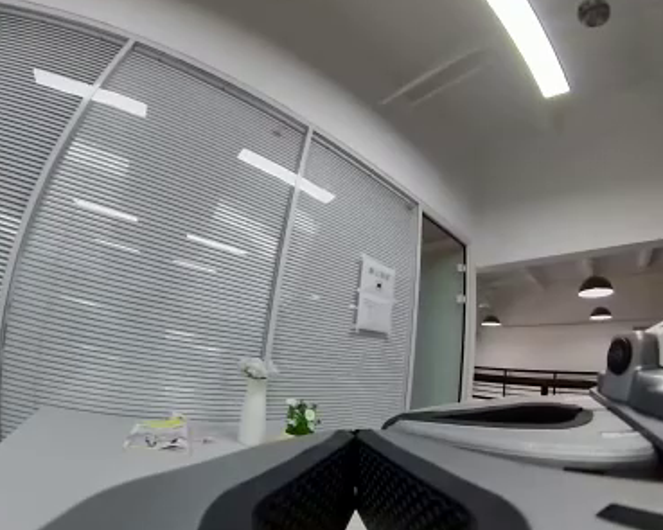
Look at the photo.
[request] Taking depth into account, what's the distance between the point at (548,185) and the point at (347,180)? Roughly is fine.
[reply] 2.2 m
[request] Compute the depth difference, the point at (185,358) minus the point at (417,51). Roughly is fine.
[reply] -0.9 m
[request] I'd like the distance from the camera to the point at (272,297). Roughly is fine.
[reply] 1.3 m
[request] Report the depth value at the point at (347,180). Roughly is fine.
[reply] 1.8 m
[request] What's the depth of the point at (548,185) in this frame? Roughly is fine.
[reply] 2.3 m
